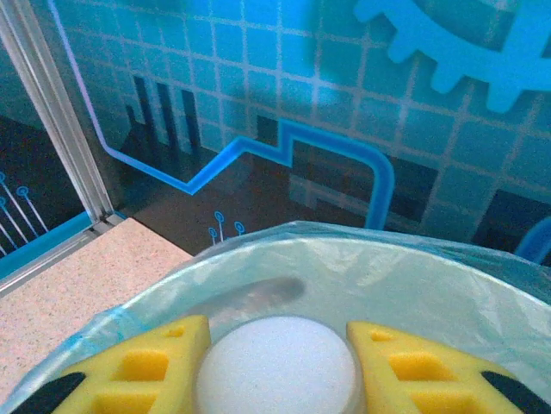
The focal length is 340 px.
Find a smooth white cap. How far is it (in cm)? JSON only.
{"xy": [280, 364], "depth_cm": 6.9}
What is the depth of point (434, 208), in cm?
27.1
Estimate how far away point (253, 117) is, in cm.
33.6
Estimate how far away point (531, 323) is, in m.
0.15
